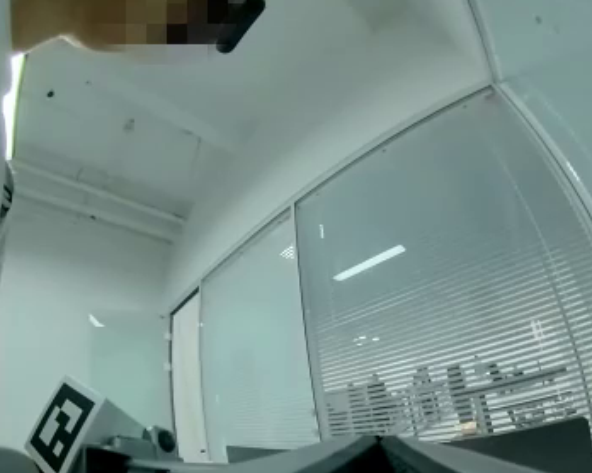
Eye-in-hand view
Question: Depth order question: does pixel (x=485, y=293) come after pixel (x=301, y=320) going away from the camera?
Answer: nope

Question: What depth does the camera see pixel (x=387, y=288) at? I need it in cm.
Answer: Depth: 95.6cm.

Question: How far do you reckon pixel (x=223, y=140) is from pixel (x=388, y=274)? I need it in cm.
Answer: roughly 198.9cm

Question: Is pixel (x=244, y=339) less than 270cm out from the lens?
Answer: yep

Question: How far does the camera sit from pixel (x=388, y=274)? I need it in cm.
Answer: 97.4cm, roughly.

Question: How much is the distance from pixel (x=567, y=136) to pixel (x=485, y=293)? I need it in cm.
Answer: About 65.4cm.

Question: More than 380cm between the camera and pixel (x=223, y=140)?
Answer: nope

